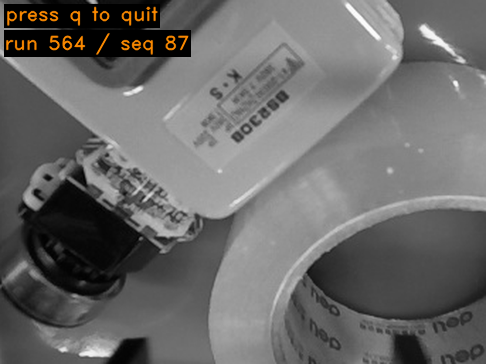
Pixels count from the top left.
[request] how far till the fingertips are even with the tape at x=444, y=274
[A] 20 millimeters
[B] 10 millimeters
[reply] [A] 20 millimeters
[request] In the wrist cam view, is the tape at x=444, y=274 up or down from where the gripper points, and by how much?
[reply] 19 millimeters up
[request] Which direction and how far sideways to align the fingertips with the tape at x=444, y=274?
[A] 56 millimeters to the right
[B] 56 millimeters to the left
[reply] [A] 56 millimeters to the right
